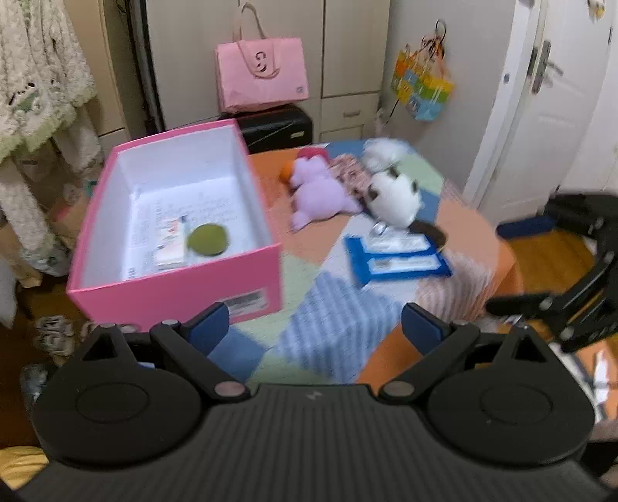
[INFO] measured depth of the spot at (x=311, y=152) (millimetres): 496
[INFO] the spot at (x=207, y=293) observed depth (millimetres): 245
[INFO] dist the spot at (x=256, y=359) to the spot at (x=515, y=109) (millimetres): 1135
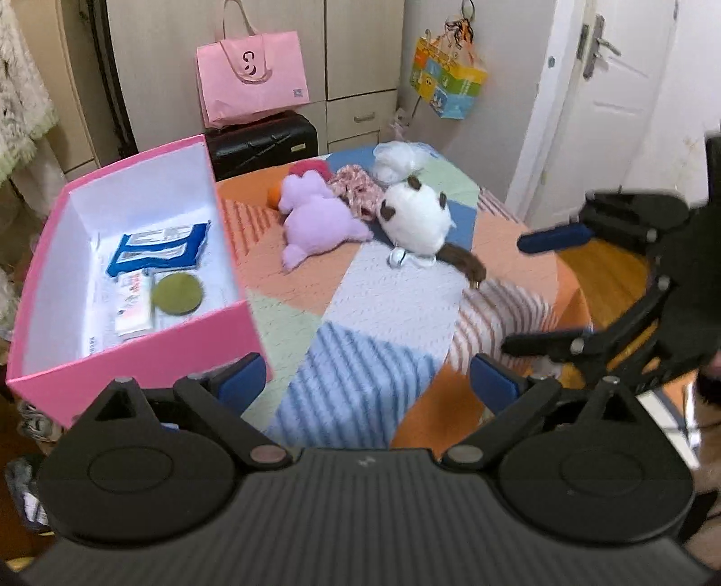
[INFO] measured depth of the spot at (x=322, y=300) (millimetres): 335
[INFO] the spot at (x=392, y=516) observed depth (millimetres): 43
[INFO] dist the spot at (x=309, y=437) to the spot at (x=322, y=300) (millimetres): 138
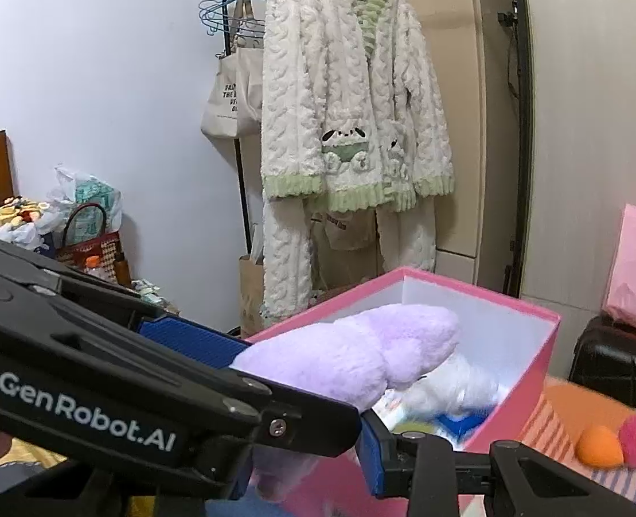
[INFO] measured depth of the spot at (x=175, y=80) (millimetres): 1301
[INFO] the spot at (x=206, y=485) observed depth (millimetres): 71
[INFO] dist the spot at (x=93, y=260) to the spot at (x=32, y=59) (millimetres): 670
